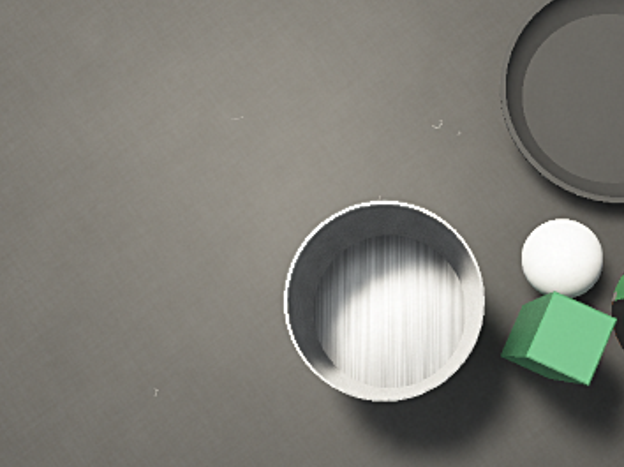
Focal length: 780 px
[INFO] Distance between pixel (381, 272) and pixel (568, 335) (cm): 13 cm
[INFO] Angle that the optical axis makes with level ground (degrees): 79°
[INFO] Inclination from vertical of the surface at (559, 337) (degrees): 90°
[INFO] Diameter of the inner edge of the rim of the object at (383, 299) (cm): 9 cm
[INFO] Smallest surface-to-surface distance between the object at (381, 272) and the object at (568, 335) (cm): 2 cm
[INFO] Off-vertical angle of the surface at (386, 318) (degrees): 90°
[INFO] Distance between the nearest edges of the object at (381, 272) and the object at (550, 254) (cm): 3 cm
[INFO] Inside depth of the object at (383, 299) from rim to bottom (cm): 9 cm
